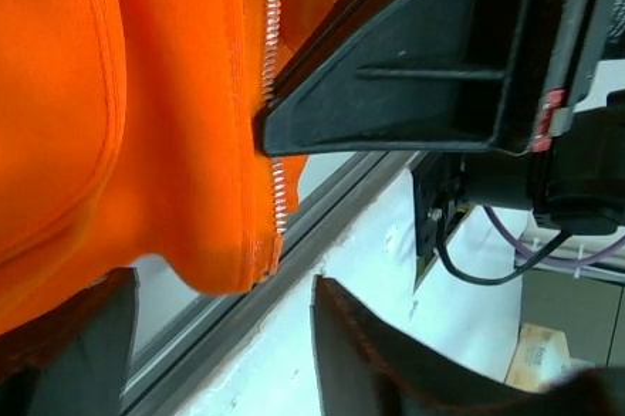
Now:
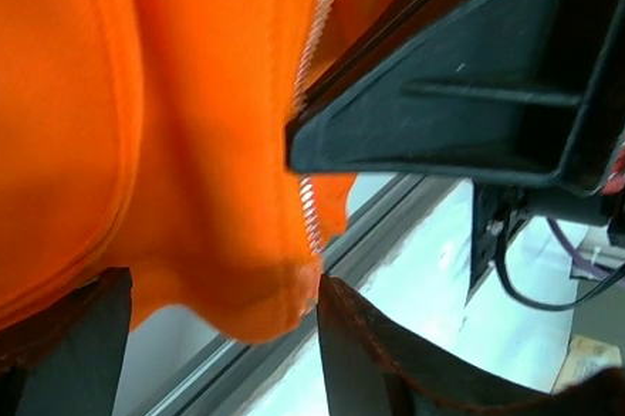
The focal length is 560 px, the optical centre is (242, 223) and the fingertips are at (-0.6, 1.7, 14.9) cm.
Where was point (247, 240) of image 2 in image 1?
[215, 216]
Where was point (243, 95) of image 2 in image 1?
[206, 82]
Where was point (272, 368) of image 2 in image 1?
[240, 335]
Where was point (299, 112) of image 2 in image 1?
[267, 101]
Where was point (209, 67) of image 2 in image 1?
[178, 59]
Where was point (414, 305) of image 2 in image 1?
[369, 291]
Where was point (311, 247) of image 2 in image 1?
[277, 227]
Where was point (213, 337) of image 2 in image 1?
[189, 304]
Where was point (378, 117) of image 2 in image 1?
[336, 100]
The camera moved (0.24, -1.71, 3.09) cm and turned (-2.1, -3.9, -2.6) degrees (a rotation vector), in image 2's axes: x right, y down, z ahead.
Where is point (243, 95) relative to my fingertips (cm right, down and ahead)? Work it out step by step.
Match in image 1: (206, 82)
Lens distortion: small
Without the rotation = (206, 82) rotated by (2.1, 3.9, 2.6) degrees = (251, 60)
Disparity in y = 60 − 95 = -35 px
Pixels from centre = 60 − 223 = -163 px
Depth = (focal length × move down − pixels from centre × move ahead) / disparity = (560 × (-1.71) − (-163) × 3.09) / (-35) = (-957.6 − (-503.67)) / (-35) = -453.93 / (-35) = 13.0 cm
Right of the camera = (x − centre x) × depth / focal length = (243 − 242) × 13.0 / 560 = 0.0 cm
Down from the camera = (y − centre y) × depth / focal length = (95 − 223) × 13.0 / 560 = -3.0 cm
Offset = (right, down, depth) − fingertips = (0.0, -3.0, 13.0) − (-0.6, 1.7, 14.9) = (0.6, -4.7, -1.9) cm
If I closed now, would that point be between the fingertips? no
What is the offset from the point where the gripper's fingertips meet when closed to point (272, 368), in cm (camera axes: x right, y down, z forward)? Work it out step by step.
Match in image 1: (240, 335)
Lens distortion: small
Without the rotation = (240, 335) rotated by (2.1, 3.9, 2.6) degrees = (273, 315)
Disparity in y = 315 − 368 = -53 px
Pixels from centre = 315 − 223 = 92 px
Depth = (focal length × move down − pixels from centre × move ahead) / disparity = (560 × (-1.71) − 92 × 3.09) / (-53) = (-957.6 − 284.28) / (-53) = -1241.88 / (-53) = 23.4 cm
Right of the camera = (x − centre x) × depth / focal length = (272 − 242) × 23.4 / 560 = 1.3 cm
Down from the camera = (y − centre y) × depth / focal length = (368 − 223) × 23.4 / 560 = 6.1 cm
Offset = (right, down, depth) − fingertips = (1.3, 6.1, 23.4) − (-0.6, 1.7, 14.9) = (1.9, 4.4, 8.5) cm
If I closed now, would that point be between the fingertips? no
